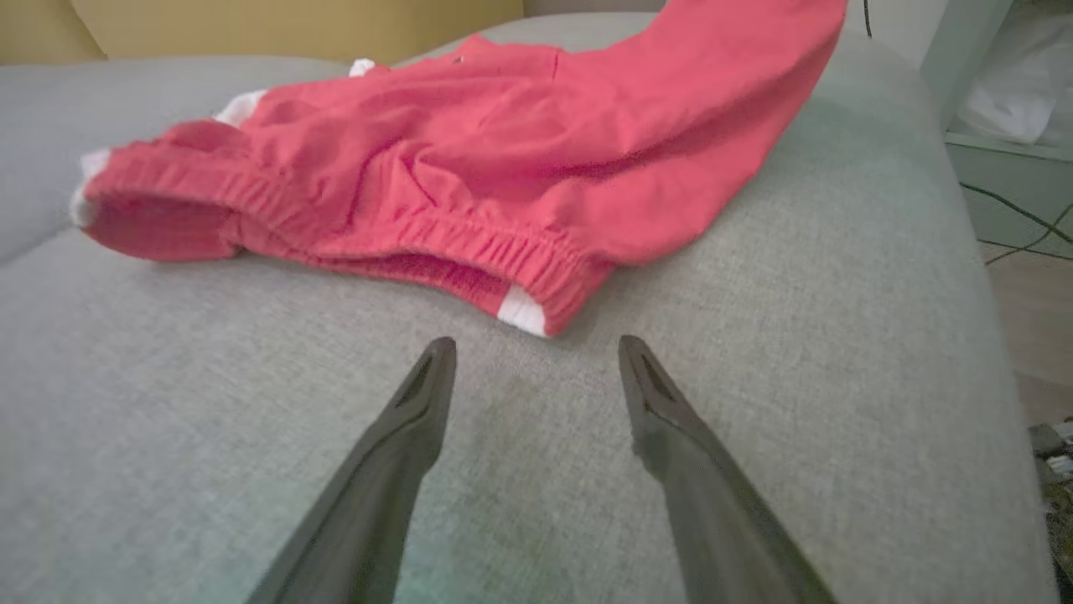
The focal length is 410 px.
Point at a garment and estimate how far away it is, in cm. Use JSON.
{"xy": [469, 252], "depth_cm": 12.0}
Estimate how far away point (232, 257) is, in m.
0.171
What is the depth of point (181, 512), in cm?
9.7
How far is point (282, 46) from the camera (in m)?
0.673
